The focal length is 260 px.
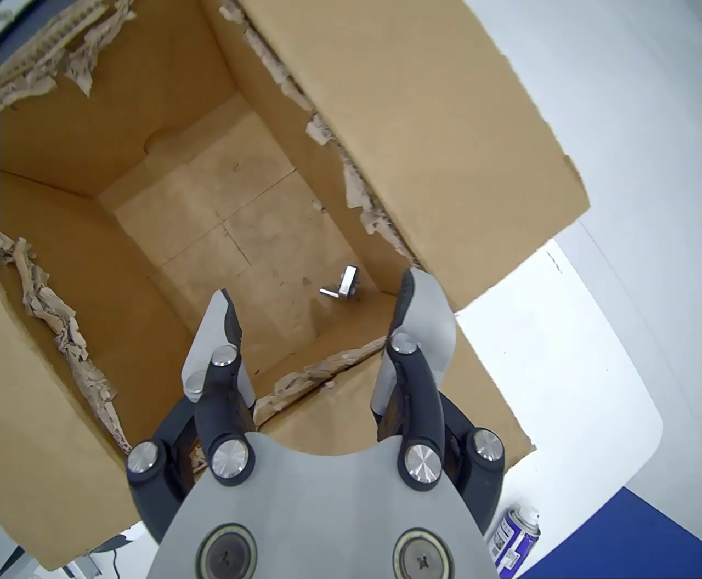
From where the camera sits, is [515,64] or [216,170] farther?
[515,64]

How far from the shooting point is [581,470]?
357 mm

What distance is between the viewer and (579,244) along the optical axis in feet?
3.449

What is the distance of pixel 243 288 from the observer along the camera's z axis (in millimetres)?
350

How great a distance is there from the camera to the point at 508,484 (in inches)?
13.76

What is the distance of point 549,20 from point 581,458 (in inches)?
66.30

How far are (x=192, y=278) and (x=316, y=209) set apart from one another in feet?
0.616

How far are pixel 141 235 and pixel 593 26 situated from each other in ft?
6.517

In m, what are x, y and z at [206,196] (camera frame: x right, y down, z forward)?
(-0.174, -0.111, 0.345)

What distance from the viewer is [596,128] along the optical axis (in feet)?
3.416

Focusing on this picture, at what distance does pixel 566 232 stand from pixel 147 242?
1.416 meters

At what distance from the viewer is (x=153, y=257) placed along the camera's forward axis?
0.347 m

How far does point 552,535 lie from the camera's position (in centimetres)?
35.9

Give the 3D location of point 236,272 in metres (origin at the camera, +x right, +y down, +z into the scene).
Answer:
(-0.136, -0.011, 0.349)

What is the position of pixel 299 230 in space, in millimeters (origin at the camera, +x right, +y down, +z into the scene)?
(-53, -66, 351)

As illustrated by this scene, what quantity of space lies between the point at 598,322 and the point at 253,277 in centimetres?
48.4

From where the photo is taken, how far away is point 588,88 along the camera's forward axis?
40.64 inches

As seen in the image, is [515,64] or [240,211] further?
[515,64]

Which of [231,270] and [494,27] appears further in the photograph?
[494,27]

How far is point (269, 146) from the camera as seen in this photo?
34.6 centimetres

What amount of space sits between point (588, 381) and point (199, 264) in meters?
0.568
